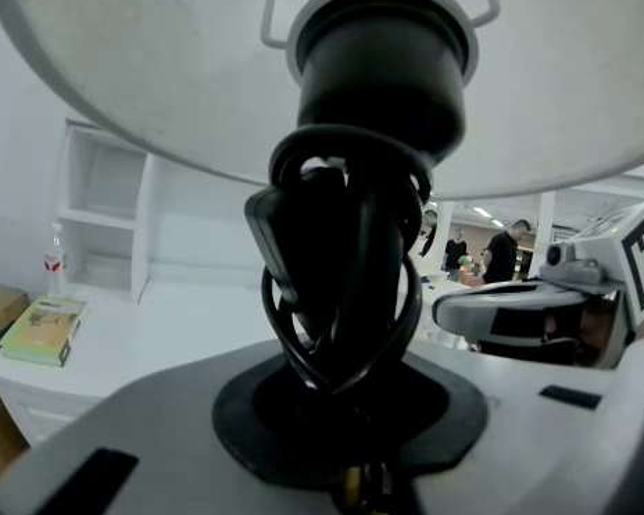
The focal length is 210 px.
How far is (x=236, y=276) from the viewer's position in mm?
961

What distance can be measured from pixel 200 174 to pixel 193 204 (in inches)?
5.13

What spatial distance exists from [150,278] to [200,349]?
484 millimetres

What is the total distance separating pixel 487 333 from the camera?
0.11 metres

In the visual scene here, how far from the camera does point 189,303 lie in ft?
2.31

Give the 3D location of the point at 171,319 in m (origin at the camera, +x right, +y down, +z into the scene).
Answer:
(-0.460, 0.201, 0.578)

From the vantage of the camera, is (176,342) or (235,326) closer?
(176,342)

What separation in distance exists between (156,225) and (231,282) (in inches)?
15.95

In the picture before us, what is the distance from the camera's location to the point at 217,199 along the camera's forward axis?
2.758 feet

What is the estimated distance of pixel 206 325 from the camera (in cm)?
61.5

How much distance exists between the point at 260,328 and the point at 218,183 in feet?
2.00

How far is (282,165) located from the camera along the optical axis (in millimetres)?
70

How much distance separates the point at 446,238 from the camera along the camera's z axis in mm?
2067

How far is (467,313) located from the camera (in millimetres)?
124

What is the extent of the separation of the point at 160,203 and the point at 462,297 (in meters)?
0.99

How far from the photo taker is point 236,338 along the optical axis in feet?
1.98

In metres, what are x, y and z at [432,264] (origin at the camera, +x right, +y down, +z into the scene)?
(1.097, 0.092, 1.936)

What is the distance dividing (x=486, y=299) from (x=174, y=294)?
2.953 feet

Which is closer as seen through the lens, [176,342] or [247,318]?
[176,342]

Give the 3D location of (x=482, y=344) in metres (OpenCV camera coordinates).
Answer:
(0.113, 0.067, 0.124)
